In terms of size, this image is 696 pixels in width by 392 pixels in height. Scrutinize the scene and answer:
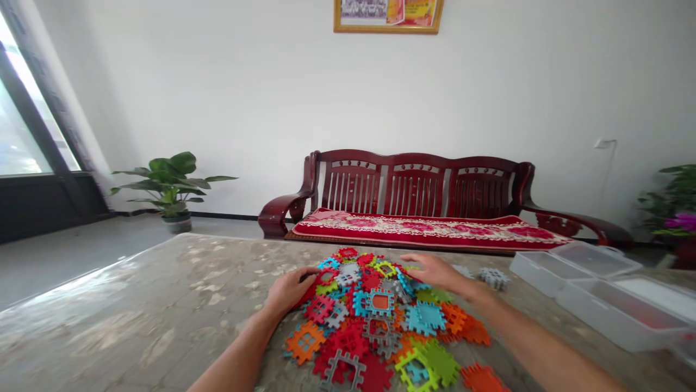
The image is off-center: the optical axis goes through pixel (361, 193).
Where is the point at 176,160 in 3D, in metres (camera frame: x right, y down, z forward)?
(-1.428, -0.336, 1.321)

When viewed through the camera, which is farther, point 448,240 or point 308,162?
point 308,162

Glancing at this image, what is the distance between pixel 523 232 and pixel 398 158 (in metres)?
1.072

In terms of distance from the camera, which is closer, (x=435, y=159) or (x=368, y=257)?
(x=368, y=257)

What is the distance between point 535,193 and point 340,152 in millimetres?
4880

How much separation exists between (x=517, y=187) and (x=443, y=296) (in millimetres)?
1468

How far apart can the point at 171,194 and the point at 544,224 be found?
9.051ft

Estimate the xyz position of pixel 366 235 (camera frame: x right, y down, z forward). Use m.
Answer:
(0.026, 0.294, 0.913)

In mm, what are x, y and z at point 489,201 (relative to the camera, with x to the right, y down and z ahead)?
(1037, 87, 1385)

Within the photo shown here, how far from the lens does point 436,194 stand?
54.30 inches

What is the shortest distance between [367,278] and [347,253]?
13.5 centimetres

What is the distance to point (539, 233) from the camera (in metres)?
1.091

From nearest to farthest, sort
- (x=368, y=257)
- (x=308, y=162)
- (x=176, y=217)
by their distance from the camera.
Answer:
1. (x=368, y=257)
2. (x=308, y=162)
3. (x=176, y=217)

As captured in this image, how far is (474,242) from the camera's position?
88.7 centimetres

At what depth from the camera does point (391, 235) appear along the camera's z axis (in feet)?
3.011

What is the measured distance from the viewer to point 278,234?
88.3 cm

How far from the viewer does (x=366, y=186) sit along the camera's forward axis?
1.369 m

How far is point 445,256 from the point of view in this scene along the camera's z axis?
568mm

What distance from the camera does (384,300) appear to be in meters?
0.348

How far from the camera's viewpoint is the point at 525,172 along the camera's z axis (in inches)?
50.46

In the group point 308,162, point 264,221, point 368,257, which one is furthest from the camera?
point 308,162

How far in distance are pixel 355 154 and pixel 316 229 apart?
0.797 meters
